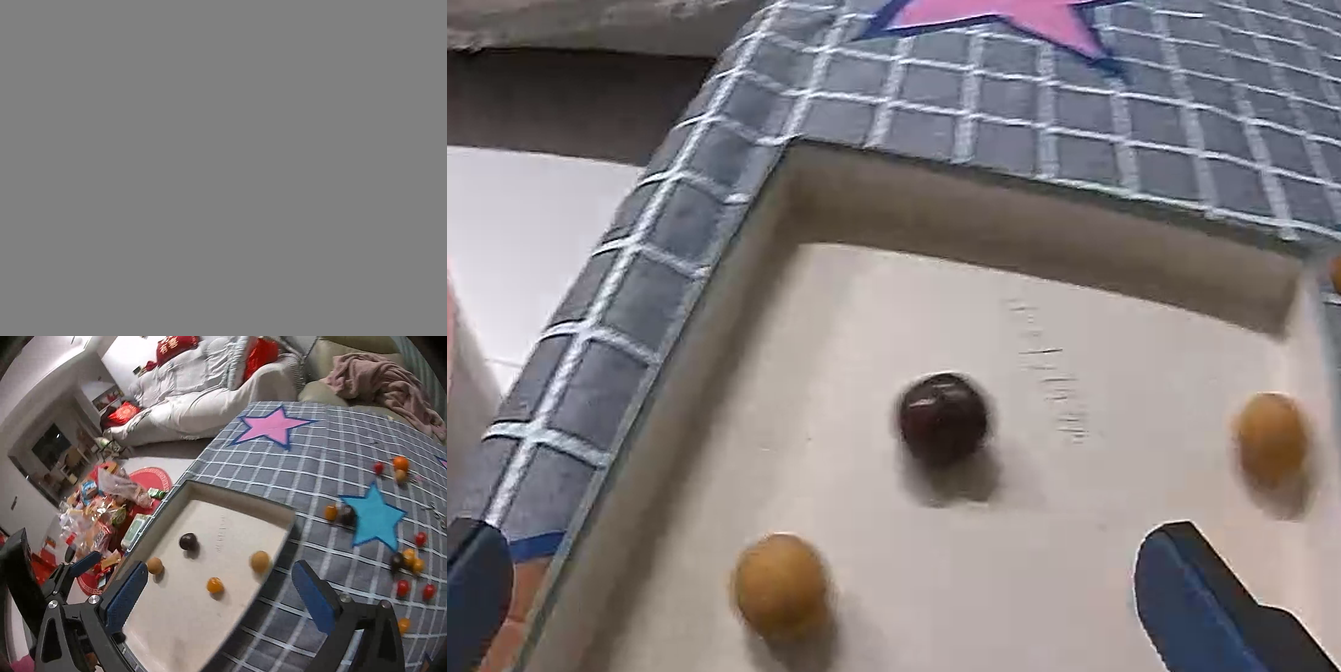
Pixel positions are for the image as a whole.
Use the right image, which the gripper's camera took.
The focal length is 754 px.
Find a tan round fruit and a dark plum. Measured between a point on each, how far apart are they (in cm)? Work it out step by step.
Tan round fruit: pixel (780, 582), depth ≈ 17.5 cm
Dark plum: pixel (942, 416), depth ≈ 20.9 cm
Gap in the image plane ≈ 5.8 cm
Depth gap = 20.9 − 17.5 = 3.4 cm
Total distance = √(gap in the image plane² + depth gap²) = √(5.8² + 3.4²) = 6.7 cm
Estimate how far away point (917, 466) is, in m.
0.22
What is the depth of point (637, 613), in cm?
19.2
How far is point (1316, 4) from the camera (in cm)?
48.1
